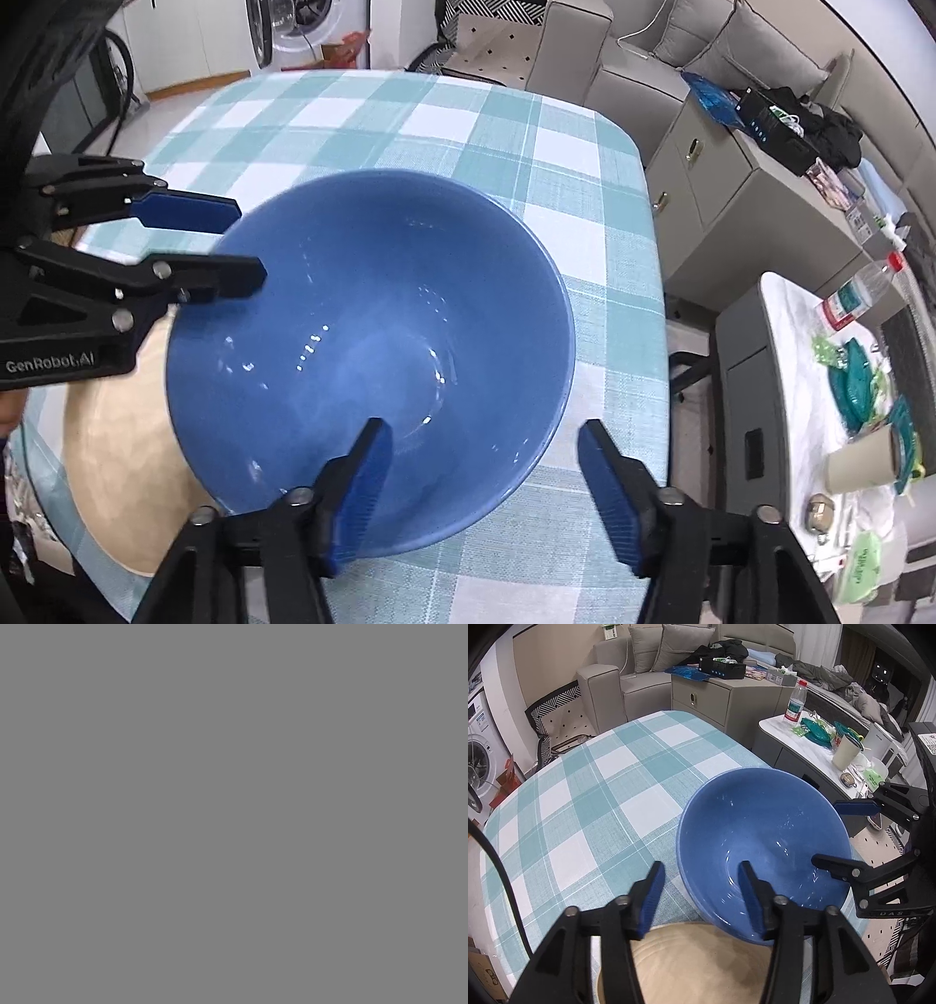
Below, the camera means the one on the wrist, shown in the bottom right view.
Operator: How much further away from here is the point at (723, 763) than the point at (668, 815) in inches? Just the number.
Robot: 2.9
Operator: How much further away from here is the point at (698, 721) than the tan plate at (703, 961) in inches? Just the number.
Robot: 10.9
Operator: How much further away from here is the point at (589, 844) than the point at (814, 805) in inches? Just the number.
Robot: 2.1
Operator: How much further away from here is the point at (782, 702) than the point at (570, 877) in inches? Just the number.
Robot: 22.1
Operator: Distance from the tan plate at (703, 961) to the point at (589, 844) in inches? Just the number.
Robot: 8.5
Operator: Calculate the distance from the point at (570, 877) to the point at (698, 721). I need it in inches. Just the number.
Robot: 17.2
